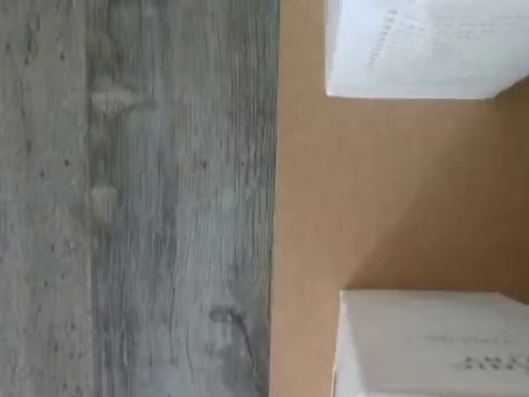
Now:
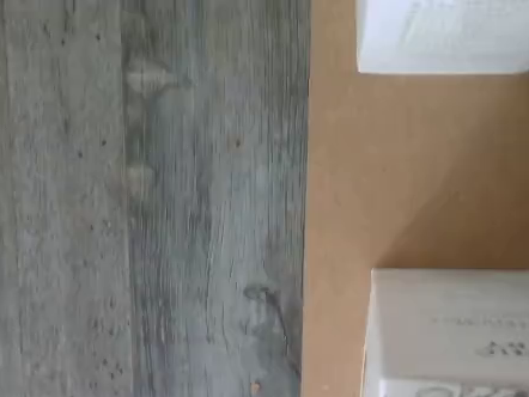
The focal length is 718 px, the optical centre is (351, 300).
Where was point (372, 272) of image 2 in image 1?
[341, 293]
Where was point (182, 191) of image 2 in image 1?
[147, 212]
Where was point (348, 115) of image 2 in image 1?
[317, 137]
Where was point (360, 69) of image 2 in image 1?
[329, 92]
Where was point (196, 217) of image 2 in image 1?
[161, 237]
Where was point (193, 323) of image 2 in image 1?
[157, 345]
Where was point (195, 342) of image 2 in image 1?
[159, 365]
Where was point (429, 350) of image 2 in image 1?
[406, 365]
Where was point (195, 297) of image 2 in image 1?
[160, 319]
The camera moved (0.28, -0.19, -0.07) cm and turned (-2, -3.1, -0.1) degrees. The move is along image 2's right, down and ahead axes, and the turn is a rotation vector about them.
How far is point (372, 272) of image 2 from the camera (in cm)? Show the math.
Match in image 1: (341, 293)
Lens distortion: small
Corrected for the turn = (341, 293) rotated by (2, 3.1, 0.1) degrees = (380, 268)
Disparity in x = 380 - 372 = 8 px, too small to triangulate
Depth by eye ≈ 28.6 cm
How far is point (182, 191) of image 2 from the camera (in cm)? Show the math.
Match in image 1: (147, 212)
Lens distortion: small
Corrected for the turn = (147, 212) rotated by (2, 3.1, 0.1) degrees = (188, 188)
Disparity in x = 188 - 182 = 6 px, too small to triangulate
Depth by eye ≈ 35.8 cm
